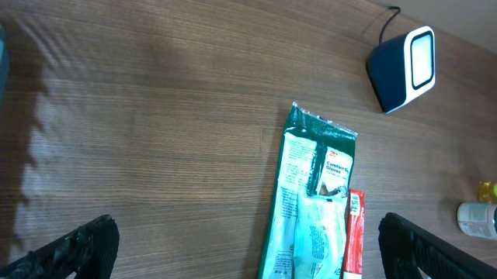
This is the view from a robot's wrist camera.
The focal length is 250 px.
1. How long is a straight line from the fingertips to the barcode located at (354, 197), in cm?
Roughly 34.6 cm.
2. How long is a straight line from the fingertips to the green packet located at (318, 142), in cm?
Roughly 29.6 cm.
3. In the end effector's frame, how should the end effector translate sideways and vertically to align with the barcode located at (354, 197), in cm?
Right: 16.4 cm, then down: 18.2 cm.
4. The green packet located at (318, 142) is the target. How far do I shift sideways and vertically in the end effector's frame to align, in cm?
Right: 10.1 cm, then down: 9.4 cm.
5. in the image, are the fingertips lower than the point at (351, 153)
Yes.
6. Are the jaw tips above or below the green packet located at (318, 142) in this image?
Below.
